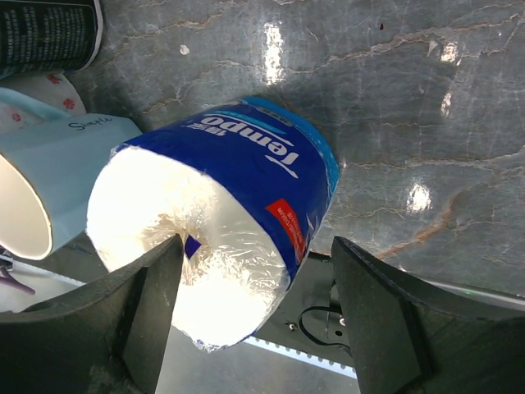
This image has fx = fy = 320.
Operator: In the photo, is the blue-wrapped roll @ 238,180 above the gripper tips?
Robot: Yes.
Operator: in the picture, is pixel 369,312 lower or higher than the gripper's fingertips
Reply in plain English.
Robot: In the picture, pixel 369,312 appears lower than the gripper's fingertips.
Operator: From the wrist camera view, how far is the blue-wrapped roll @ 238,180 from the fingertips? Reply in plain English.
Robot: The blue-wrapped roll @ 238,180 sits 4 cm from the gripper's fingertips.
